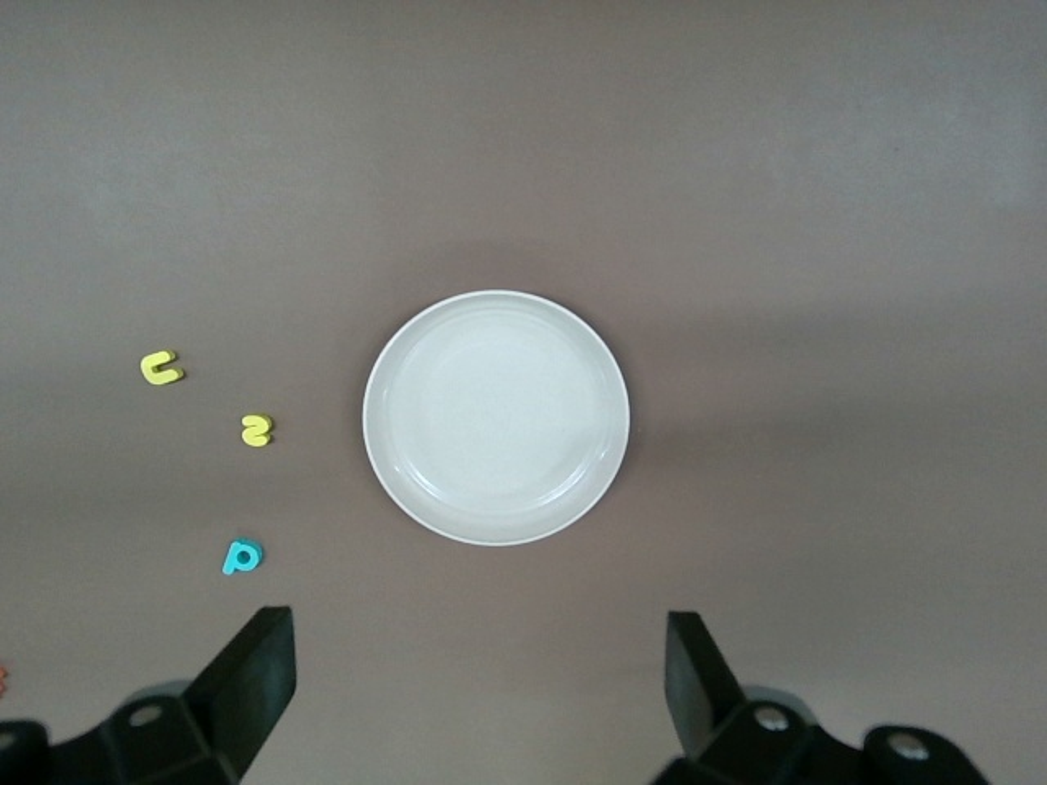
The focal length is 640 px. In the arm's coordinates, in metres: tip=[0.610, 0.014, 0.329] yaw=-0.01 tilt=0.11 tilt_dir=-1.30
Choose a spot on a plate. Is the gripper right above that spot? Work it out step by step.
Plate: at (496, 399)
Spot straight below the gripper: (496, 380)
Offset right in the picture ~ 0.000 m
Offset up in the picture ~ -0.015 m
Picture right, in the arm's axes = (cos(yaw), sin(yaw)) = (cos(-0.01), sin(-0.01)) = (1.000, -0.010)
Picture up, in the arm's axes = (-sin(yaw), cos(yaw)) = (0.010, 1.000)
Move = offset right * picture right + offset up * picture up = 0.000 * (1.000, -0.010) + (-0.015) * (0.010, 1.000) = (0.000, -0.015) m
Target = tip + move = (0.610, 0.014) + (0.000, -0.015) = (0.610, -0.001) m
Length of the move = sqrt(0.000**2 + (-0.015)**2) = 0.015 m
Lined up (within 0.02 m)? 0.015 < 0.02, so yes
